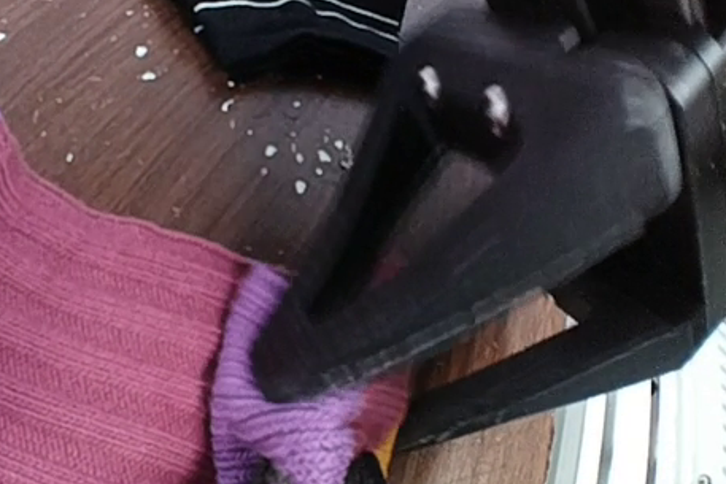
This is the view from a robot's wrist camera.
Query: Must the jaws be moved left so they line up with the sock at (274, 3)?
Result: Yes.
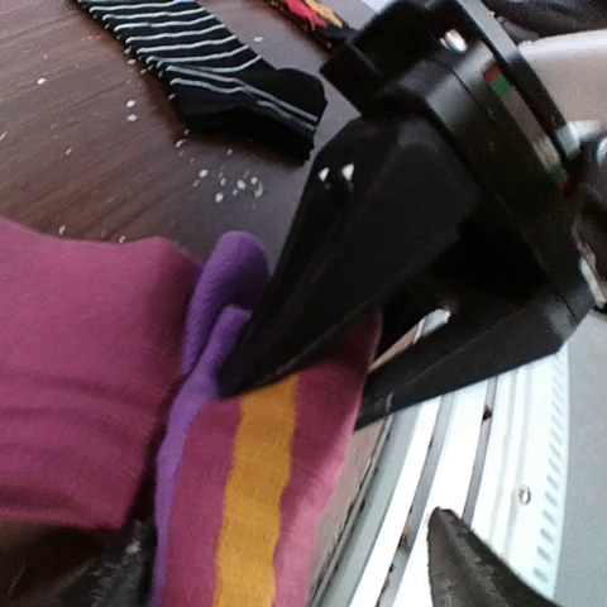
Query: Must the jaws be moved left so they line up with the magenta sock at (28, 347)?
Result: Yes.
